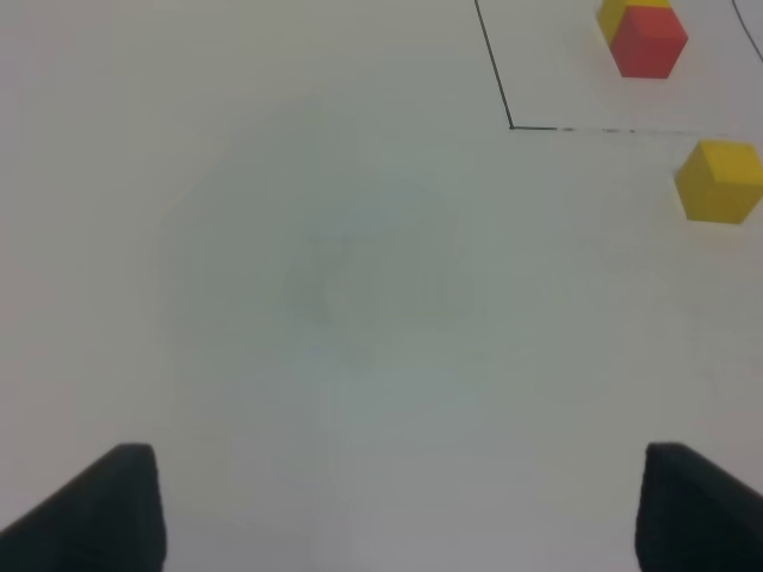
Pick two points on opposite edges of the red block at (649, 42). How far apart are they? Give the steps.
Real size ≈ 5.7 cm
Opposite edges: (613, 40), (685, 44)
Size in pixels = √((685 − 613)² + (44 − 40)²) = 72 px
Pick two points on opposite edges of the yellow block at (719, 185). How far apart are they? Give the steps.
Real size ≈ 5.5 cm
Opposite edges: (719, 141), (719, 222)
Size in pixels = 222 − 141 = 81 px
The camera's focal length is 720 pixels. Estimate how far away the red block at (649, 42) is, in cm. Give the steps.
Depth = focal length × real size / size in pixels = 720 × 5.7 / 72 = 57.0 cm
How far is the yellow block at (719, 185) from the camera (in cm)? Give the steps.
Depth = focal length × real size / size in pixels = 720 × 5.5 / 81 = 48.9 cm
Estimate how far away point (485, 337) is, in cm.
42.3
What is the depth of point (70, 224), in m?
0.43
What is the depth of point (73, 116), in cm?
49.1
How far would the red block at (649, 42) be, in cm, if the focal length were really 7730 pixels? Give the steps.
Depth = focal length × real size / size in pixels = 7730 × 5.7 / 72 = 612.0 cm
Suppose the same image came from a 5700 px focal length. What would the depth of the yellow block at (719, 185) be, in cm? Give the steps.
Depth = focal length × real size / size in pixels = 5700 × 5.5 / 81 = 387.0 cm
